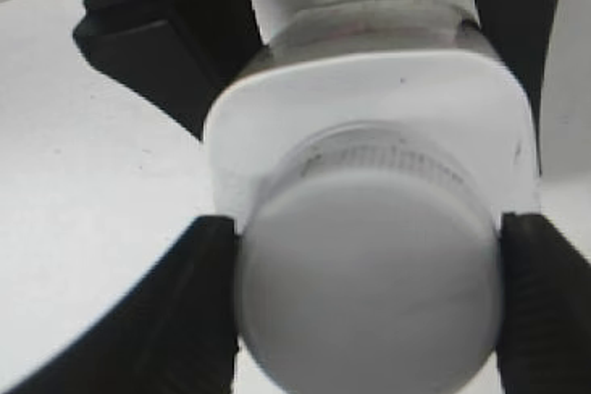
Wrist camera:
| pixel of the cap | column 367, row 293 |
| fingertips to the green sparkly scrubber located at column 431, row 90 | green sparkly scrubber not visible |
